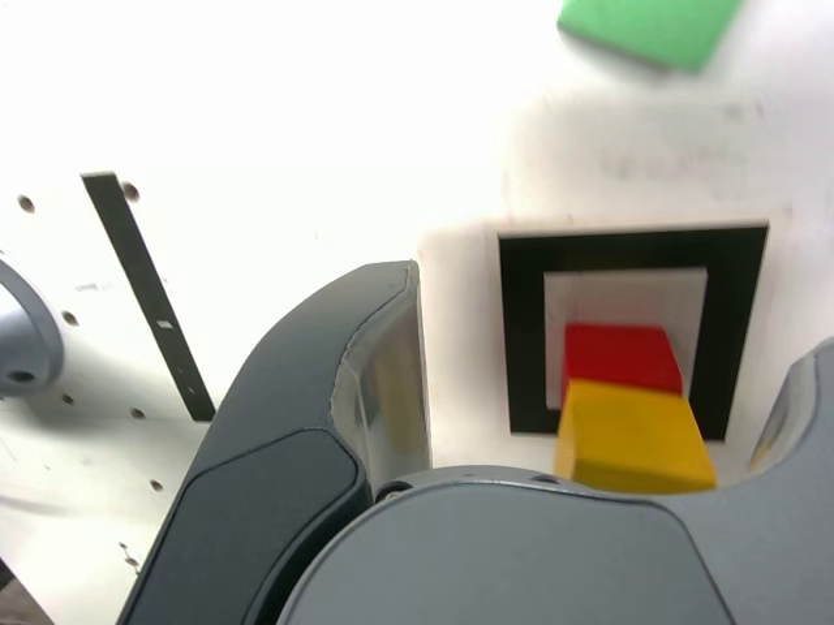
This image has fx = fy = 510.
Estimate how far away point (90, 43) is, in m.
0.204
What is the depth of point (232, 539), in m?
0.062
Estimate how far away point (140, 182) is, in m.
0.231
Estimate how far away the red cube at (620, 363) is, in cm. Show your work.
Real size ≈ 4.1 cm
Opposite edges: (563, 363), (675, 363)
Size in pixels = 675 - 563 = 112 px
Distance from the camera = focal length × real size / size in pixels = 510 × 4.1 / 112 = 18.7 cm
